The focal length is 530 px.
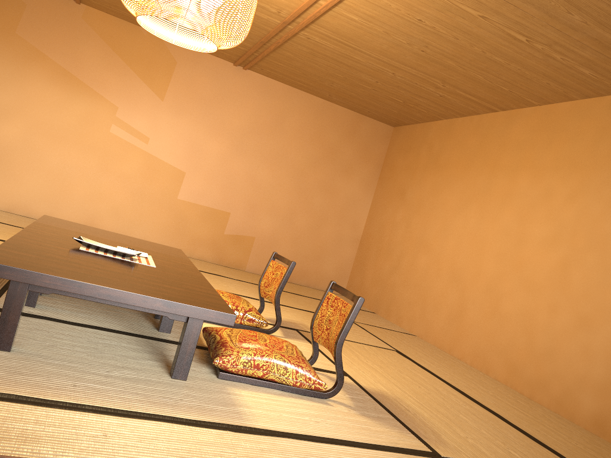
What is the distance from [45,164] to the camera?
6.06m

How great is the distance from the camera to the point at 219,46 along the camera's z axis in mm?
3270

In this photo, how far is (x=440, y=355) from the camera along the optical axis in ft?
16.3

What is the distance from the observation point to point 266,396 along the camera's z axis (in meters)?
2.45

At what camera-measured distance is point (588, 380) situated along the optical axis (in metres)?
3.76

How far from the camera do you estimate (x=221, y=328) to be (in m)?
2.87

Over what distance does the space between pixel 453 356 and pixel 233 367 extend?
3195mm

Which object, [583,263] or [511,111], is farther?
[511,111]

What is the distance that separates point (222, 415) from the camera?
2.08 meters

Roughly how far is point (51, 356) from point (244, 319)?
1.57 meters

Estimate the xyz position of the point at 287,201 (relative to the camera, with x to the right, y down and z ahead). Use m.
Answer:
(-0.24, -0.51, 7.09)

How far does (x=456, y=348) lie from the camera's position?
511 cm

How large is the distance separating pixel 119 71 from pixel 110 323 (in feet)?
14.0

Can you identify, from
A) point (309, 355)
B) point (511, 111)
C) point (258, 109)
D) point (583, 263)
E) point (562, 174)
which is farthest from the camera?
point (258, 109)

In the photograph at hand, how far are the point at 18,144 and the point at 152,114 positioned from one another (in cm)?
151

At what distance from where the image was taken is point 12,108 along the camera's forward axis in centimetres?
588

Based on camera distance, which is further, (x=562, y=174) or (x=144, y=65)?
(x=144, y=65)

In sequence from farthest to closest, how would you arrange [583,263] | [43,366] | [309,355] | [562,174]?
[562,174], [583,263], [309,355], [43,366]

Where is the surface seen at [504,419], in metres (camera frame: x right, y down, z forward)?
(1.24, 1.12, 3.30)

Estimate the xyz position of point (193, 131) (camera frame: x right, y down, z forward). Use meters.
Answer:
(-1.40, -1.34, 6.56)

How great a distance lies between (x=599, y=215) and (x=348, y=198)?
3.76m

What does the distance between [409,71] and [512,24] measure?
61.4 inches
